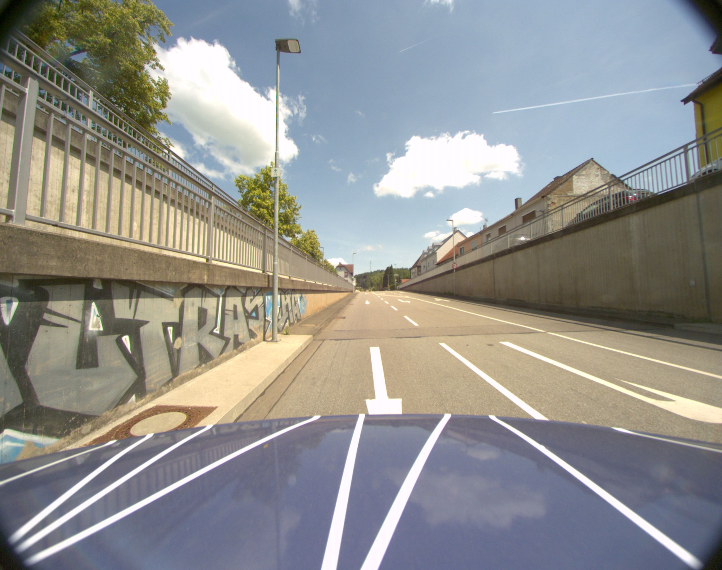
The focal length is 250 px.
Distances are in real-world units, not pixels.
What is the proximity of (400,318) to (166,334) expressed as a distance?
34.2 ft

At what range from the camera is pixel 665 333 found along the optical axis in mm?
7419

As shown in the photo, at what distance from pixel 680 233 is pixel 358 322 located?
1130cm

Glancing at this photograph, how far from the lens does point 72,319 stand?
2.30m

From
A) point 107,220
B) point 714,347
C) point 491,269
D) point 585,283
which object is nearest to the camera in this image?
point 107,220

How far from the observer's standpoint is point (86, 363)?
2.42 meters

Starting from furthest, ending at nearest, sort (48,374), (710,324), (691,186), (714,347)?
(691,186) → (710,324) → (714,347) → (48,374)

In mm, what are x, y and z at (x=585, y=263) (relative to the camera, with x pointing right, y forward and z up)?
(10062, 11418, 1069)

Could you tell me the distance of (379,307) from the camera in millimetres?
18834

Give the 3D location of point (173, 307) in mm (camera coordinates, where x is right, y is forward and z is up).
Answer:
(-2643, 3549, -268)

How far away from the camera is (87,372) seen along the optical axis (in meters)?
2.44

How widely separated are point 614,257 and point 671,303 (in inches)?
101

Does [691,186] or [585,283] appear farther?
[585,283]

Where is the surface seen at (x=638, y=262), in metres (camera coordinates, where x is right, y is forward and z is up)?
(10.03, 9.20, 0.92)

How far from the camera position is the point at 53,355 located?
7.08 feet

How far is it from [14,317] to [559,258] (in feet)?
55.7

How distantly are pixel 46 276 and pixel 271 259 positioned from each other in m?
4.57

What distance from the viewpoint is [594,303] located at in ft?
36.0

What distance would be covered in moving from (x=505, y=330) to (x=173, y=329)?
9.14 meters

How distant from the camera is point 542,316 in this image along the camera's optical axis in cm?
1188

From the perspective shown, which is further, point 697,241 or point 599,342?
point 697,241

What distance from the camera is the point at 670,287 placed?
825 cm
